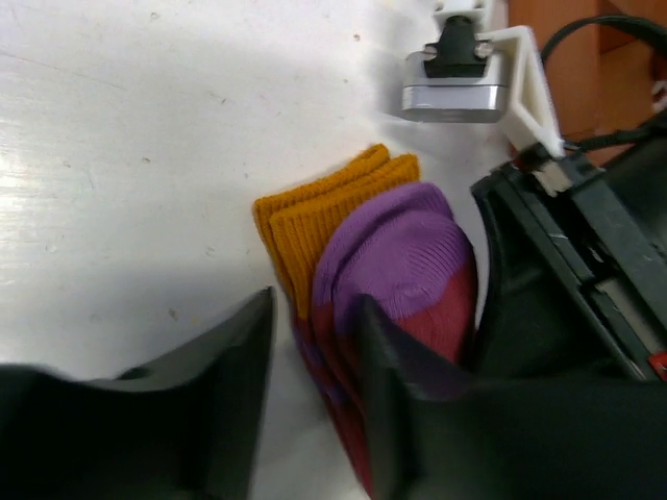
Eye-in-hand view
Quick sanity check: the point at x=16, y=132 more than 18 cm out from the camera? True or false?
False
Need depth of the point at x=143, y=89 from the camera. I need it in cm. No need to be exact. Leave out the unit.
13
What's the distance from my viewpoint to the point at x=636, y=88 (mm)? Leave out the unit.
270
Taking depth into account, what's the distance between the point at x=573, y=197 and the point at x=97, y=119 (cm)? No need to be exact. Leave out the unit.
15
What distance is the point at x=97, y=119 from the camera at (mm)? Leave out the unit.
124
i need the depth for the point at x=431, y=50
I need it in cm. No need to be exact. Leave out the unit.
16
